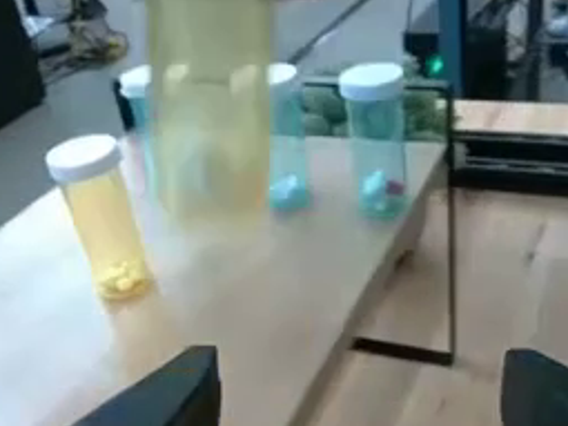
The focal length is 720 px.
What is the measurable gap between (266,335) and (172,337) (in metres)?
0.036

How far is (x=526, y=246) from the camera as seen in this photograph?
53.5cm

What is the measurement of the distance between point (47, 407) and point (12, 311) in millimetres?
69

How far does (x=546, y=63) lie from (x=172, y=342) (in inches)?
102.66

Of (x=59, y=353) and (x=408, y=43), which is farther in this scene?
(x=408, y=43)

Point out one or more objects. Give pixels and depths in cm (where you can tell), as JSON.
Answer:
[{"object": "shelf board", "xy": [263, 328], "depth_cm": 26.1}, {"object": "blurred yellow bottle", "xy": [206, 74]}]

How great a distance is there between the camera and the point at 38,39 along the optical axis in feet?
13.242

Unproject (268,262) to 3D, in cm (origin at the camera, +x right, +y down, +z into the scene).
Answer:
(-0.6, 2.1, 30.0)

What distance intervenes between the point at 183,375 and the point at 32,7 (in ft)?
15.394

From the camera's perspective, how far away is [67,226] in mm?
357

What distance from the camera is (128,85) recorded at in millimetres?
343

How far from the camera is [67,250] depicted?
33.5cm

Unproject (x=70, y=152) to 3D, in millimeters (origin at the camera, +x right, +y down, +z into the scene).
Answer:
(-81, -22, 278)

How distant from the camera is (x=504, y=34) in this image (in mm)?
2317

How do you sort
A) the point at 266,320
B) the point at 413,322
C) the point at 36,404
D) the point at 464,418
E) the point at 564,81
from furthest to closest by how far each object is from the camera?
1. the point at 564,81
2. the point at 413,322
3. the point at 464,418
4. the point at 266,320
5. the point at 36,404

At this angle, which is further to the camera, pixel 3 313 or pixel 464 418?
pixel 464 418

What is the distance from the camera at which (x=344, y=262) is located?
0.291 metres

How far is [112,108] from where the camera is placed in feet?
11.028
